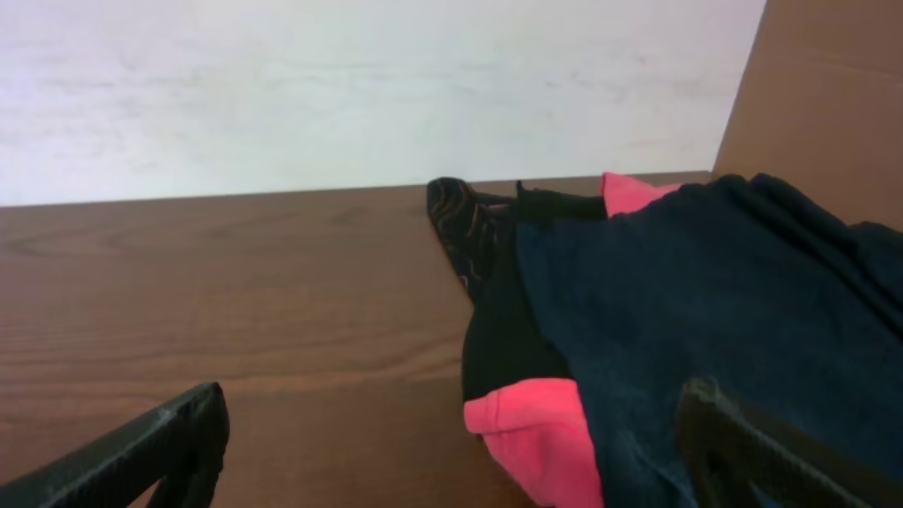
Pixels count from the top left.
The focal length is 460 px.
Given the gripper's current pointing direction, how far ahead of the fingertips is the top navy garment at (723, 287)? (Unit: millimetres)
approximately 247 mm
Looking at the gripper, is the top navy garment off to its left or its right?
right
